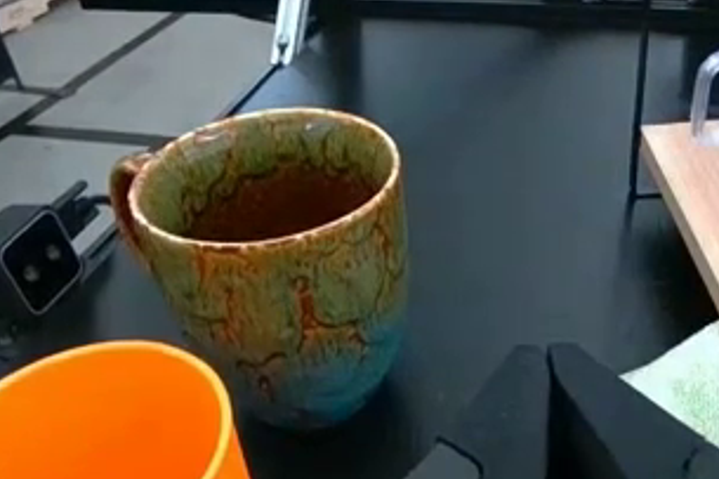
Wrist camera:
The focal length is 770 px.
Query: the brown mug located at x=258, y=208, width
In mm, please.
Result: 90
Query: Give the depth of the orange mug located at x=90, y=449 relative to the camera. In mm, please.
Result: 258
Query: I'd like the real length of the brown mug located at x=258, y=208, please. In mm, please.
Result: 129
